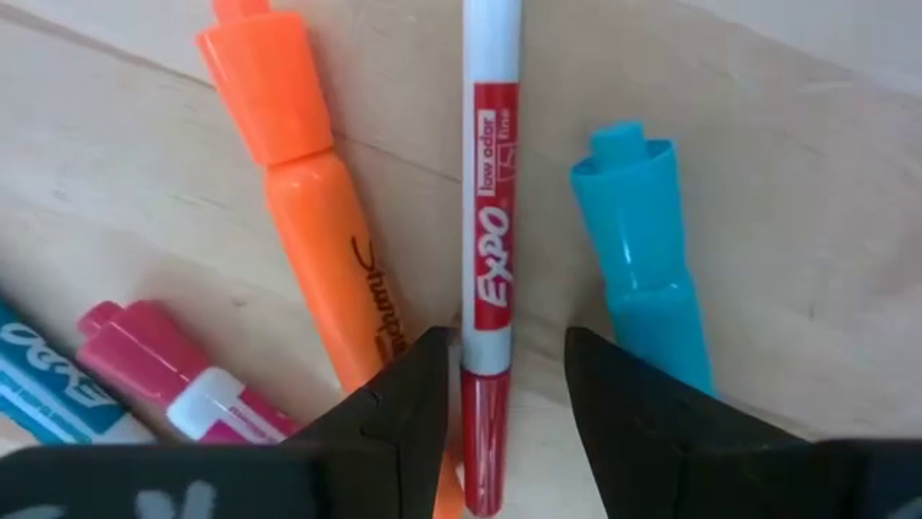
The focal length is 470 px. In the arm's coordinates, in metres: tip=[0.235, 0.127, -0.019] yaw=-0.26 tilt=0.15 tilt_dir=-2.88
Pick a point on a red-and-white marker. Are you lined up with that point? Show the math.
Red-and-white marker: pixel (494, 193)
Spot straight below the gripper: (508, 340)
Gap right in the image ≈ -0.004 m
Gap up in the image ≈ 0.038 m
Image right, in the arm's axes = (cos(yaw), sin(yaw)) = (cos(-0.26), sin(-0.26)) = (0.966, -0.257)
Image up, in the arm's axes = (-sin(yaw), cos(yaw)) = (0.257, 0.966)
Move = gap right × image right + gap up × image up = -0.004 × (0.966, -0.257) + 0.038 × (0.257, 0.966) = (0.006, 0.038) m
New position = tip + move = (0.235, 0.127) + (0.006, 0.038) = (0.241, 0.165) m
Distance to move = √(0.006² + 0.038²) = 0.038 m
Lined up (within 0.02 m)? 0.038 ≥ 0.02, so no
